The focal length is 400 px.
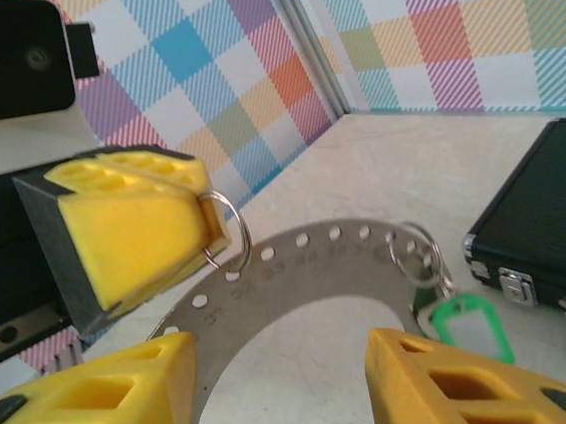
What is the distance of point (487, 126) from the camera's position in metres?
0.59

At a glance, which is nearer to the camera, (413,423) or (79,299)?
(413,423)

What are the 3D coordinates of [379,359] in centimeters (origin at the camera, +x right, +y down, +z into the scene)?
(2.1, 3.1, 8.5)

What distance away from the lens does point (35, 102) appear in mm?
146

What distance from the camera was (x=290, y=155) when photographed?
0.90 meters

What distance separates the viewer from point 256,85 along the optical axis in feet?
2.67

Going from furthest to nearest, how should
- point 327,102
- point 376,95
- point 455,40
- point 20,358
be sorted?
point 327,102, point 376,95, point 20,358, point 455,40

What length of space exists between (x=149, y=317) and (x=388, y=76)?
626mm

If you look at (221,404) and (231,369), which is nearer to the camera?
(221,404)

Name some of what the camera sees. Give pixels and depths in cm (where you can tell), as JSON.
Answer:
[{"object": "black case", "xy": [548, 213], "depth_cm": 35.2}, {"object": "hanging key", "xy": [469, 325]}, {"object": "keyring", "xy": [442, 281]}]

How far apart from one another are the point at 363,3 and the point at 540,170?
1.495ft

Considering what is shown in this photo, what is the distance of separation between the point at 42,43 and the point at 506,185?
0.40 meters

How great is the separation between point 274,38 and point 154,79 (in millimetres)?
274

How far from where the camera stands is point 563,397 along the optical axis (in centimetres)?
6.3

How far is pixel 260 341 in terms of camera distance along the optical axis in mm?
493

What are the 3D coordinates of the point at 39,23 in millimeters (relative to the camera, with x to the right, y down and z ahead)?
(-89, -69, 140)

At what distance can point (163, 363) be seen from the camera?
7.6cm

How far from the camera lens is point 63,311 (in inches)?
6.20
